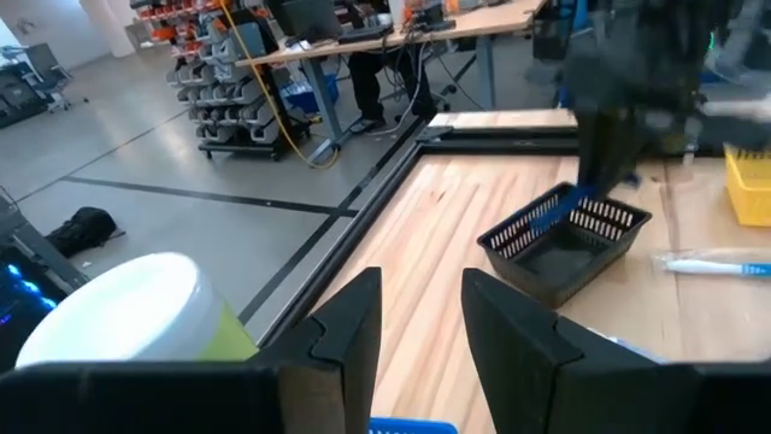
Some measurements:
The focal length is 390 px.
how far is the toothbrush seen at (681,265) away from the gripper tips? 16.8 in
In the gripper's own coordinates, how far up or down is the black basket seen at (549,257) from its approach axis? Down 5.7 in
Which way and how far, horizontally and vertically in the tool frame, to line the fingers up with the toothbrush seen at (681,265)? Right 11.8 in / down 5.1 in
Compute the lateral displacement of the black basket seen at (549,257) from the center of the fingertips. Right 7.2 in
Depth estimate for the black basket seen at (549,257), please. 18.3 in
